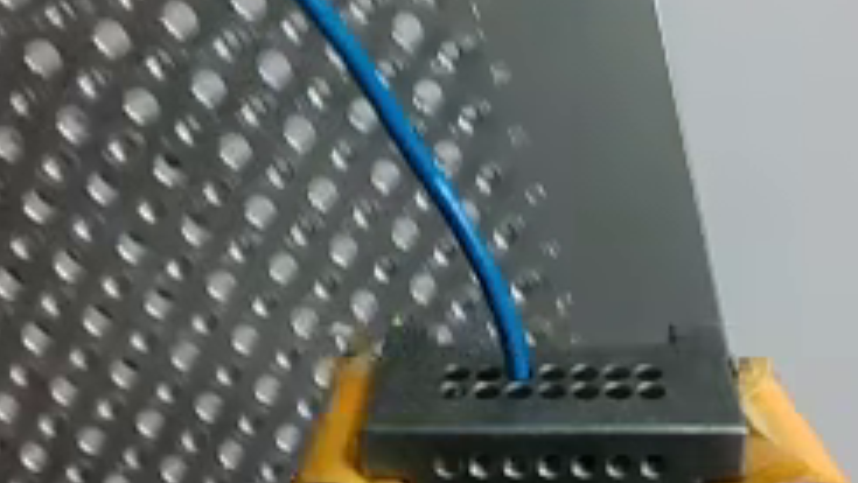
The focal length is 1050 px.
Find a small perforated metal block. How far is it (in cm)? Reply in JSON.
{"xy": [618, 432], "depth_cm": 11.1}
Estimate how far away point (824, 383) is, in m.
0.38
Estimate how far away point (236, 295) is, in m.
0.33
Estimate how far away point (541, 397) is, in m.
0.12
